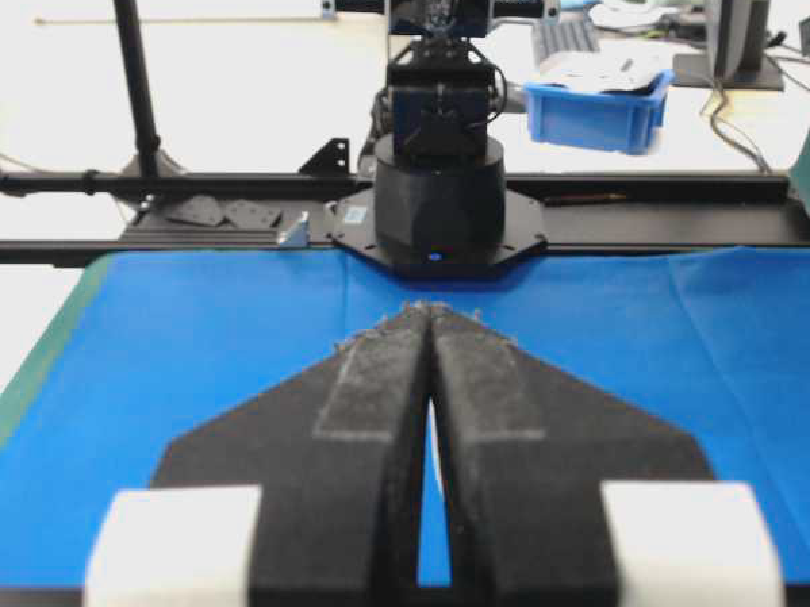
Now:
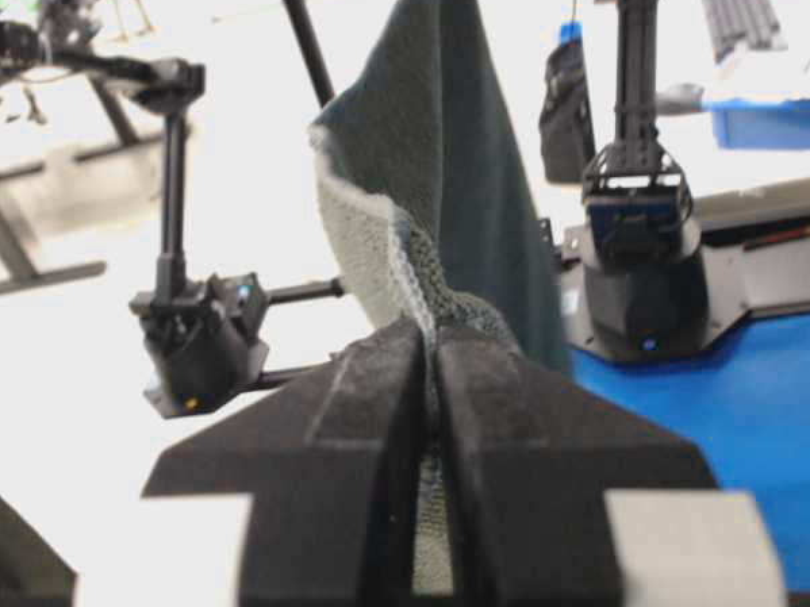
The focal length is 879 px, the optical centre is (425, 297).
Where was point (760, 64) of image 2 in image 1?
[581, 62]
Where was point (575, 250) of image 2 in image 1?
[370, 175]
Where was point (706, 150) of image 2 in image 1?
[520, 143]
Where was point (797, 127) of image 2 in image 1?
[610, 126]
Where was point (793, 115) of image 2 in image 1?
[607, 113]
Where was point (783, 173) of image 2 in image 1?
[592, 162]
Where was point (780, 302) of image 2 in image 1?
[579, 244]
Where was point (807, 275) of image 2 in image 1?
[609, 227]
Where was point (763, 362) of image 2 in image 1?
[554, 291]
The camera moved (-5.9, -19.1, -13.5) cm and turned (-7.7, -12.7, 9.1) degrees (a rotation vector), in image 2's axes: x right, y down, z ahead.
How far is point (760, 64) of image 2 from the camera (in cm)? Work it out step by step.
Match in image 1: (581, 62)
Lens distortion: small
Without the rotation = (581, 62) rotated by (7.7, 12.7, -9.1) degrees = (752, -132)
Shift in y = -132 - 64 = -196 px
Pixels from centre = -132 - 297 = -429 px
Depth = (focal length · move down - pixels from centre · move ahead) / shift = (879 · (-19.1) - (-429) · (-13.5)) / (-196) = (-16788.9 - 5791.5) / (-196) = -22580.4 / (-196) = 115.2 cm
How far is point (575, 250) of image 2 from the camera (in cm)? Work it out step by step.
Match in image 1: (370, 175)
Lens distortion: small
Without the rotation = (370, 175) rotated by (7.7, 12.7, -9.1) degrees = (538, 45)
Shift in y = 45 - 250 = -205 px
Pixels from centre = 45 - 297 = -252 px
Depth = (focal length · move down - pixels from centre · move ahead) / shift = (879 · (-19.1) - (-252) · (-13.5)) / (-205) = (-16788.9 - 3402) / (-205) = -20190.9 / (-205) = 98.5 cm
